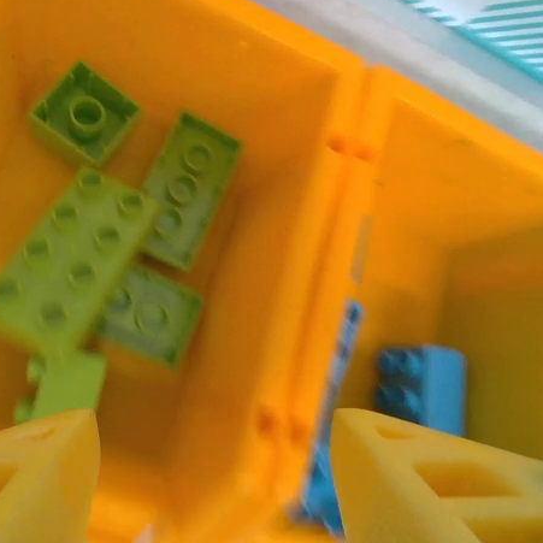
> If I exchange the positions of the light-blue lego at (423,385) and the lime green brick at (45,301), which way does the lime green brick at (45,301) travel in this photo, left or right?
Right
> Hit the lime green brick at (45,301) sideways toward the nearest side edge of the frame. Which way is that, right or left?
Left
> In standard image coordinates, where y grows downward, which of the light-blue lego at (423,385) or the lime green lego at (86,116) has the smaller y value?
The lime green lego
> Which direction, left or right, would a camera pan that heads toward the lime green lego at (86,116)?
Left
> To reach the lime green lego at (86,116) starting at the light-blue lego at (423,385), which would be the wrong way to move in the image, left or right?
Right
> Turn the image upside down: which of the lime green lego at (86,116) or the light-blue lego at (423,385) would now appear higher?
The light-blue lego
